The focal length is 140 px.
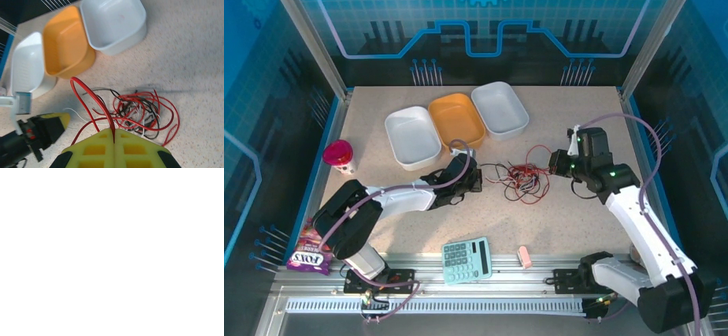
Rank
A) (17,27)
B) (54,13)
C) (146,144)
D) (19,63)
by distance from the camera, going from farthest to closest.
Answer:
(17,27) → (54,13) → (19,63) → (146,144)

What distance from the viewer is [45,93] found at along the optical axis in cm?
47.9

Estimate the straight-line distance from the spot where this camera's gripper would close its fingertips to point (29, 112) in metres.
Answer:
0.232

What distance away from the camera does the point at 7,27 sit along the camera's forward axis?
0.741 metres

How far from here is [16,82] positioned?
496 millimetres

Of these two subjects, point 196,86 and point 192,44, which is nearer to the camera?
point 196,86

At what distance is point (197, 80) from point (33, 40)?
58.2cm

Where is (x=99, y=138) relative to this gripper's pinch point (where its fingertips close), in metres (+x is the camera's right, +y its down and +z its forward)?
(-0.009, -0.005, -0.016)

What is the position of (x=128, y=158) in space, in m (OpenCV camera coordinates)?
(0.007, 0.032, 0.059)

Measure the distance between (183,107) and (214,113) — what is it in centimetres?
5.4

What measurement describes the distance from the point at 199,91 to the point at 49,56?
44.8cm

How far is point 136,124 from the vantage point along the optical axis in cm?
30.7

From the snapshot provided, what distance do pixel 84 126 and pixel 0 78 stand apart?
615 mm

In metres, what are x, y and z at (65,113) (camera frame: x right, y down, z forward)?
(-0.109, 0.067, 0.320)

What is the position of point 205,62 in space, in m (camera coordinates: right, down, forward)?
(0.203, -0.051, 0.296)

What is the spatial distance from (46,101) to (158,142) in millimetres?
382

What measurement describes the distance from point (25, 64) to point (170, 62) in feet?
1.795

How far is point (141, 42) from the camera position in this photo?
14.93 inches

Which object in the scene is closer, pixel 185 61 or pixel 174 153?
pixel 174 153

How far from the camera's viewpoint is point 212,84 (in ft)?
0.914

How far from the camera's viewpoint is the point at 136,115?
0.325 metres

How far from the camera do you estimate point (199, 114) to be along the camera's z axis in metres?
0.273

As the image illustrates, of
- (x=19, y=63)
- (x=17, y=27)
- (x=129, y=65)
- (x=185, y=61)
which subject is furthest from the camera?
(x=17, y=27)

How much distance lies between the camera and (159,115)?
0.302 meters

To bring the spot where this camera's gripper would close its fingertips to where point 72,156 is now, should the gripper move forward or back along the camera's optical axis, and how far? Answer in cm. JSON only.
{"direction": "back", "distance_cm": 3.4}

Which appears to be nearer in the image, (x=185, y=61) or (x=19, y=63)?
(x=185, y=61)

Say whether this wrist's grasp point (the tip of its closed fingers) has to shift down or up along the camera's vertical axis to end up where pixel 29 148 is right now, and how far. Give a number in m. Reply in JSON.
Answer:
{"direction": "down", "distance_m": 0.082}
